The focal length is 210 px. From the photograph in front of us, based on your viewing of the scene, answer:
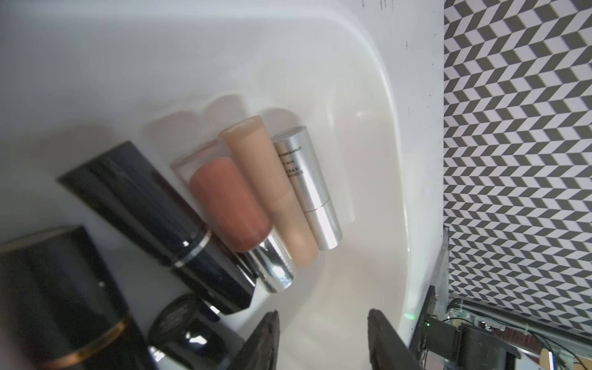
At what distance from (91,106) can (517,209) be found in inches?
28.15

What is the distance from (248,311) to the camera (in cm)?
12.5

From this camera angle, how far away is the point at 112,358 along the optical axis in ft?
0.213

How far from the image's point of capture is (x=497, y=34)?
1.280 feet

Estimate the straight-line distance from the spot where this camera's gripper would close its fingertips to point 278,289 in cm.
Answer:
3.0

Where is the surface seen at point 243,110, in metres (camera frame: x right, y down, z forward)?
(-0.036, -0.042, 0.105)

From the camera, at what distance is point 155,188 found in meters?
0.070

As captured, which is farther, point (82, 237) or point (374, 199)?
point (374, 199)

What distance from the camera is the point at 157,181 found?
0.071m

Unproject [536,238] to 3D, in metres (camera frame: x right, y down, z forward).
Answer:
(0.548, 0.088, 0.509)

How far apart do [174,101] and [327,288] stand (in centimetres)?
15.5

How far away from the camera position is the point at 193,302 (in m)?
0.090

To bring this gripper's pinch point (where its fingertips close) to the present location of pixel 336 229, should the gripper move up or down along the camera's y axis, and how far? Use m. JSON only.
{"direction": "up", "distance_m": 0.030}

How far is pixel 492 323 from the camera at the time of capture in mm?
668

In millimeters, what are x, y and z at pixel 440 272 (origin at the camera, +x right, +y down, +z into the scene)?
(347, 188, 574)

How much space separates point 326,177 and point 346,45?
9.2 cm

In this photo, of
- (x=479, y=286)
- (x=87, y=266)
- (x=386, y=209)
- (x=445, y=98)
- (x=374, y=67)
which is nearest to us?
(x=87, y=266)

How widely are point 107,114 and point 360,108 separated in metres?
0.104

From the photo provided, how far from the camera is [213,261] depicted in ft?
0.283

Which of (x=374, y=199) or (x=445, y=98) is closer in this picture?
(x=374, y=199)

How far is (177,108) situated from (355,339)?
16.1 cm

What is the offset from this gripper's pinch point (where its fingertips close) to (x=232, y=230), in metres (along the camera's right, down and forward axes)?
(-0.038, -0.036, 0.001)

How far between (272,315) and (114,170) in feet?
0.241

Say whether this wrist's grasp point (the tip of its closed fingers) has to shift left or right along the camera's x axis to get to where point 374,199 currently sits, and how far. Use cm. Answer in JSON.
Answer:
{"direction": "right", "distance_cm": 4.1}

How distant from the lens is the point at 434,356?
411 mm

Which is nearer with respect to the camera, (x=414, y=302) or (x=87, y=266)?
(x=87, y=266)

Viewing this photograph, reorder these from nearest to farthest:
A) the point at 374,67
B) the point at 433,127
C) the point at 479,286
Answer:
the point at 374,67
the point at 433,127
the point at 479,286
